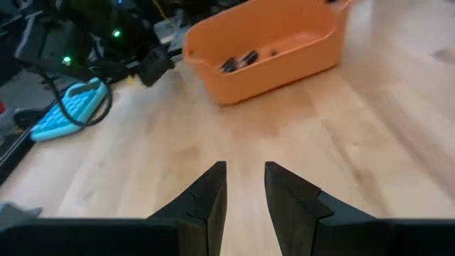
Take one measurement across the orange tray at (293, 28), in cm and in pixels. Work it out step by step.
Real size ≈ 19.0 cm
Edge pixels: (194, 69), (347, 12)
Size in the image = √((347 − 194)² + (69 − 12)²) = 163 px
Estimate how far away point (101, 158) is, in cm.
32.6
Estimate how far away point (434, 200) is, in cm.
15.5
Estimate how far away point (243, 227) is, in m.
0.186
